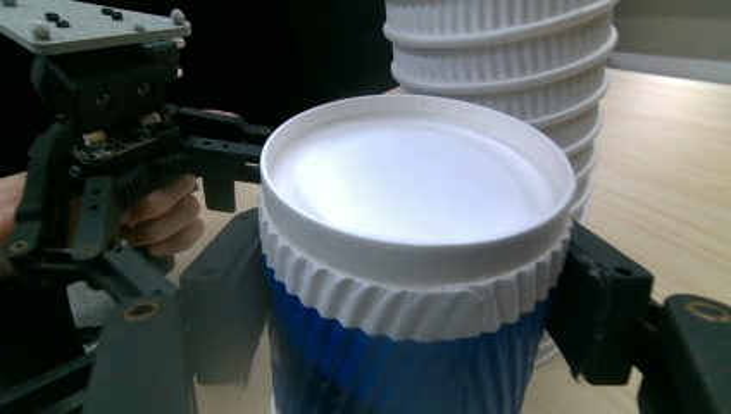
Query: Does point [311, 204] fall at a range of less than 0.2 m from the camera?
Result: yes
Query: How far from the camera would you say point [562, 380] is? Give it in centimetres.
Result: It's 19.9 cm away.
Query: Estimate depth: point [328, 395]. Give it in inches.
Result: Its depth is about 2.7 in.
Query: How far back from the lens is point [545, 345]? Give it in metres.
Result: It's roughly 0.197 m from the lens.
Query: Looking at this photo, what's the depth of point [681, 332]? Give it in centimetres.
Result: Depth: 6.0 cm.
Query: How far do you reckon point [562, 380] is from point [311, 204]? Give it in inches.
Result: Best guess: 7.8 in.
